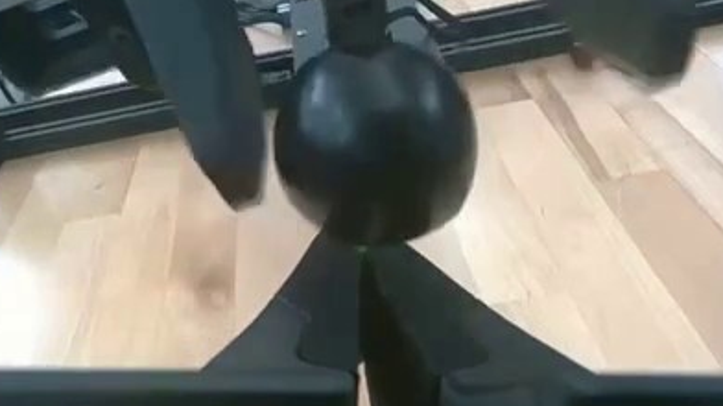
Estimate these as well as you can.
Q: Work out how far the spot at pixel (x=515, y=131) is from the camera's viewpoint. Answer in a sentence.
A: The z-distance from the camera to the spot at pixel (x=515, y=131) is 463 mm.
Q: Work out how far the dark berry at (x=371, y=143) is from the camera's viewpoint. Answer in a sentence.
A: The z-distance from the camera to the dark berry at (x=371, y=143) is 82 mm.
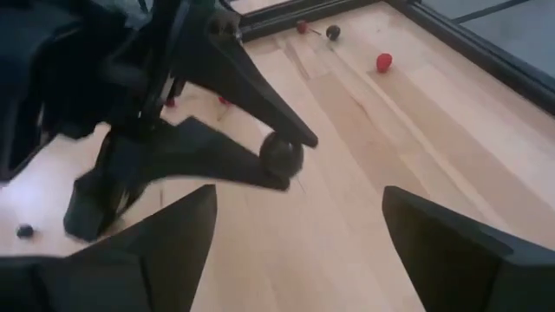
Q: Work out how far the spot at pixel (x=71, y=173) is from the camera's viewpoint. Answer in a sentence.
A: The z-distance from the camera to the spot at pixel (x=71, y=173) is 396 mm.
Q: Work out how far the dark berry at (x=279, y=156) is from the camera's viewpoint. Answer in a sentence.
A: The z-distance from the camera to the dark berry at (x=279, y=156) is 149 mm.
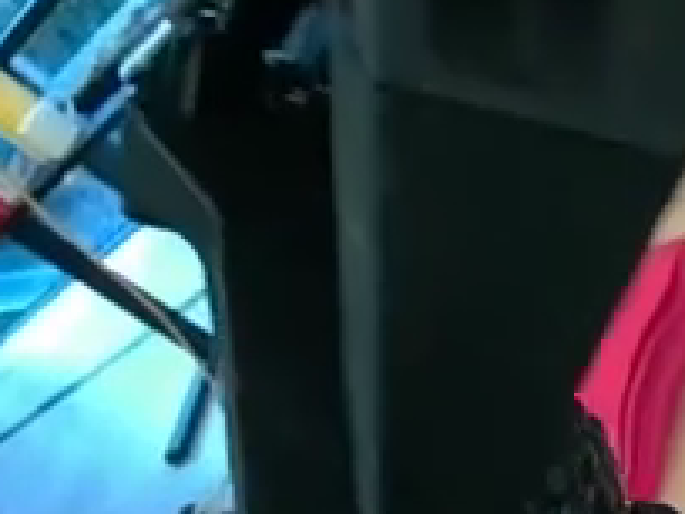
Q: Work out how far the spot at pixel (x=18, y=8) is from the camera's viewpoint. Answer in a sentence.
A: The z-distance from the camera to the spot at pixel (x=18, y=8) is 3662 mm.
Q: Work out how far the spot at pixel (x=8, y=95) is from the camera's viewpoint. Answer in a sentence.
A: The z-distance from the camera to the spot at pixel (x=8, y=95) is 2263 mm.
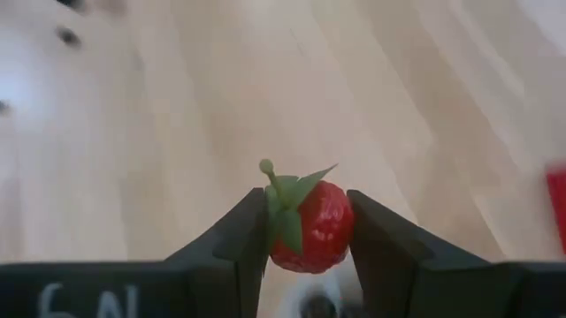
Q: Work out how far the strawberry at (x=308, y=224) is from the camera's viewpoint. Answer in a sentence.
A: The z-distance from the camera to the strawberry at (x=308, y=224) is 86 mm.
Q: Work out how far the spot at pixel (x=427, y=151) is from the camera's viewpoint. Answer in a sentence.
A: The z-distance from the camera to the spot at pixel (x=427, y=151) is 243 mm.
